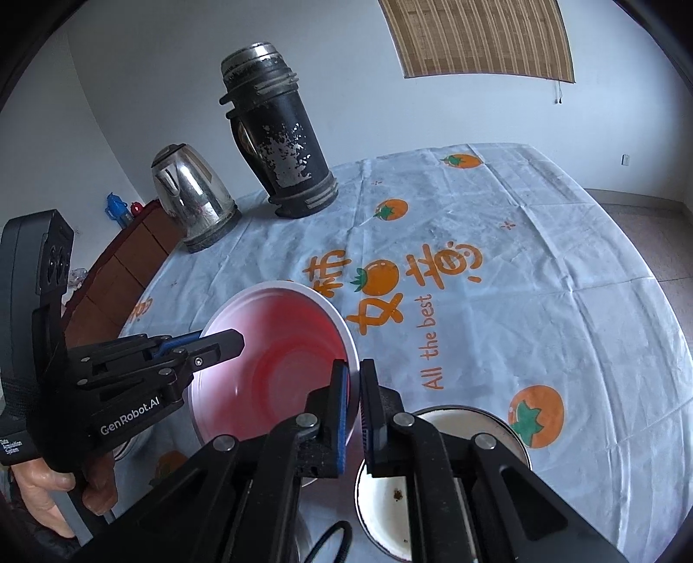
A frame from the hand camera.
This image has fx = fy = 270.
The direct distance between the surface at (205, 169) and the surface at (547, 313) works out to 64.5 centimeters.
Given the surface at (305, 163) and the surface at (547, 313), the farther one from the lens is the surface at (305, 163).
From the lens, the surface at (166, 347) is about 13.7 centimeters away.
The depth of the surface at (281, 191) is 43.6 centimeters.
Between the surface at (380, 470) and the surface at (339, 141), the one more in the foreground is the surface at (380, 470).
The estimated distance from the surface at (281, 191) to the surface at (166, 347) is 37.2 centimeters.
